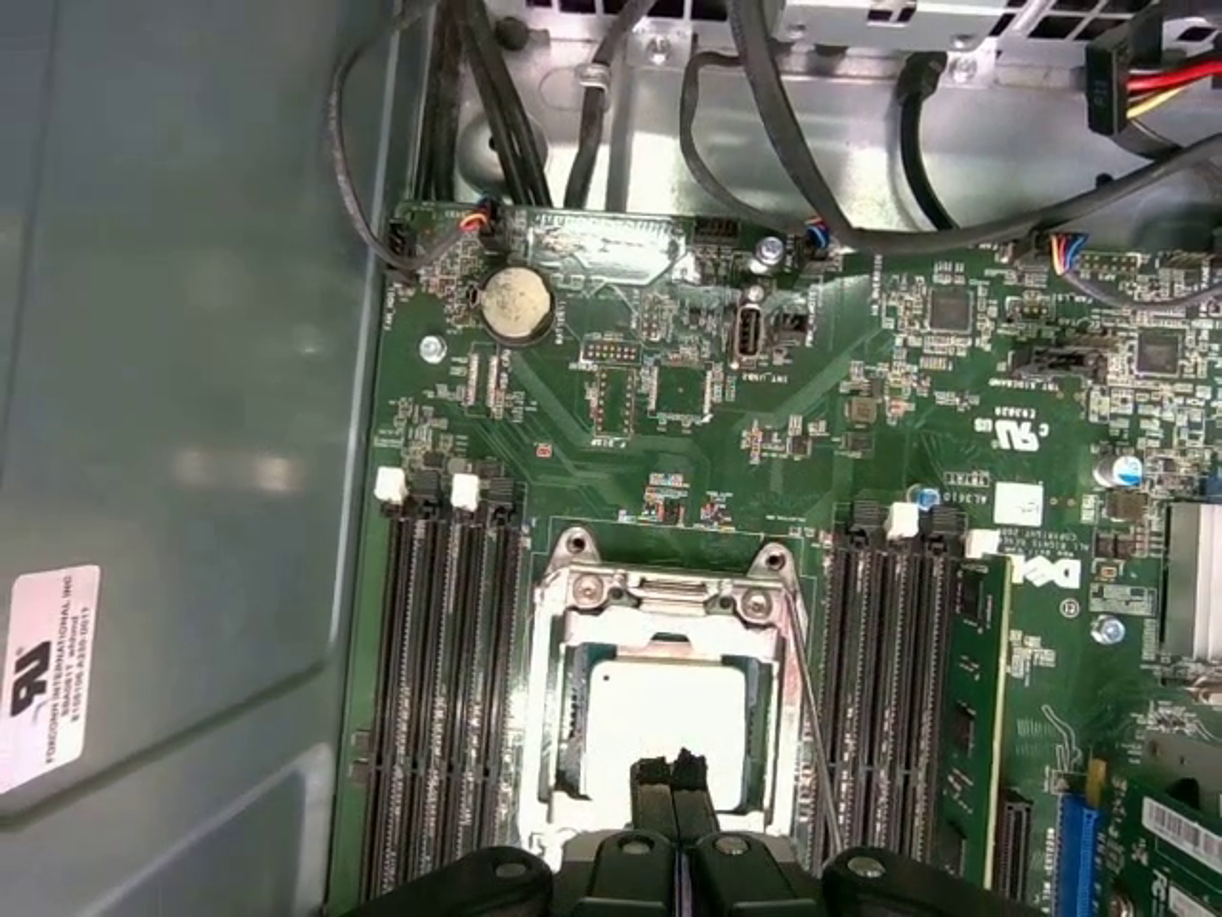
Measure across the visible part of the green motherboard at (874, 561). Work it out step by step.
Real size ≈ 22.6 cm
Edges: (361, 560), (1167, 563)
Size in pixels = √((1167 − 361)² + (563 − 560)²) = 806 px
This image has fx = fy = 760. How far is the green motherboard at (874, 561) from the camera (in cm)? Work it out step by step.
Depth = focal length × real size / size in pixels = 760 × 22.6 / 806 = 21.3 cm
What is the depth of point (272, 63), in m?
0.155
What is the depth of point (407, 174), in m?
0.231
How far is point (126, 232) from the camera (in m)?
0.117
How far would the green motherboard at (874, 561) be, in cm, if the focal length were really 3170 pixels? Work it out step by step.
Depth = focal length × real size / size in pixels = 3170 × 22.6 / 806 = 88.9 cm
